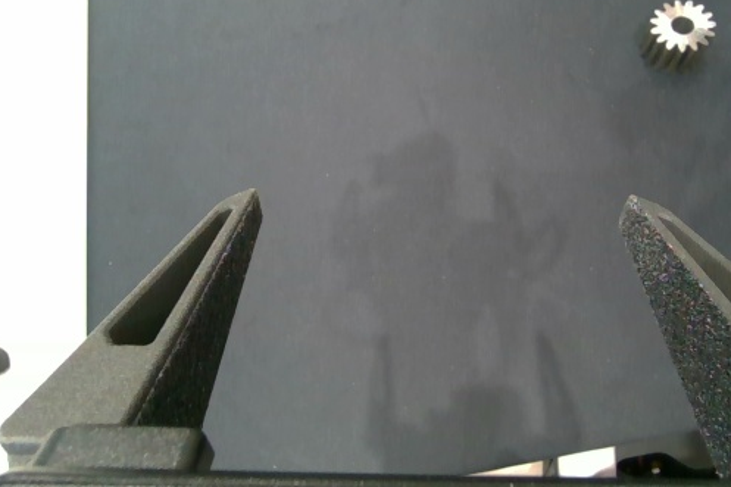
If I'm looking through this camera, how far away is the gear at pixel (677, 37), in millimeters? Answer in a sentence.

The distance from the camera to the gear at pixel (677, 37) is 323 mm.

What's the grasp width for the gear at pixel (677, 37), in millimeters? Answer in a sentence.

The physical width of the gear at pixel (677, 37) comes out to 38 mm.

